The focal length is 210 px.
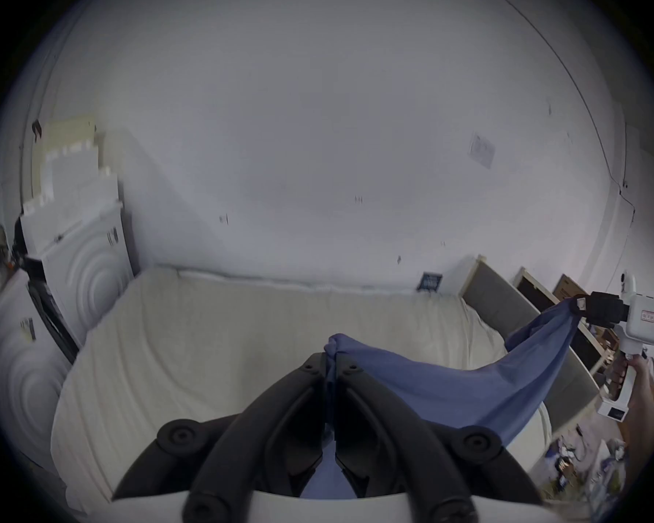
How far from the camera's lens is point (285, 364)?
62.7cm

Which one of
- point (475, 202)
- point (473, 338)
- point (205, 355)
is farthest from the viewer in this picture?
point (475, 202)

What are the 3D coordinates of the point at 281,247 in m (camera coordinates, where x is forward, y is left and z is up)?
(1.050, 0.236, 0.073)

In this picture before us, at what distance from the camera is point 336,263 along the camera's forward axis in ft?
3.728

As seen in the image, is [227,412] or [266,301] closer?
[227,412]

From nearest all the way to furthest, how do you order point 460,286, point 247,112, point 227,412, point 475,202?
point 227,412
point 247,112
point 475,202
point 460,286

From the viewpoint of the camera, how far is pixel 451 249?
1.192 meters

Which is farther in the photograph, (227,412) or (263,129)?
(263,129)

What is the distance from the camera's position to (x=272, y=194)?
0.920 m

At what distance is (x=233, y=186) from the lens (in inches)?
34.47

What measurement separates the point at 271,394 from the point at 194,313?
82.4 cm

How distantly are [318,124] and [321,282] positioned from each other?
2.701 ft

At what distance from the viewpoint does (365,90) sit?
2.378 feet

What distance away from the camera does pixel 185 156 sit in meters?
0.761

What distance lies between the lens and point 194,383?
1.536 feet

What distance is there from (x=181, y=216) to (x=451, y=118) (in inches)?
59.10

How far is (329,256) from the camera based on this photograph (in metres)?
1.111

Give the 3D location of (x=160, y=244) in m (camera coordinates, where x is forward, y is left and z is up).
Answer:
(0.939, 0.955, 0.105)

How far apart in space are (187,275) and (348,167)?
36.73 inches

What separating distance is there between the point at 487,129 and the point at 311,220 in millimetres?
1196

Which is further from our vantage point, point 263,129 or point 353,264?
point 353,264

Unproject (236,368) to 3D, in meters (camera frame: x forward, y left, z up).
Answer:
(0.563, 0.291, -0.338)

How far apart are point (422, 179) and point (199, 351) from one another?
4.086ft
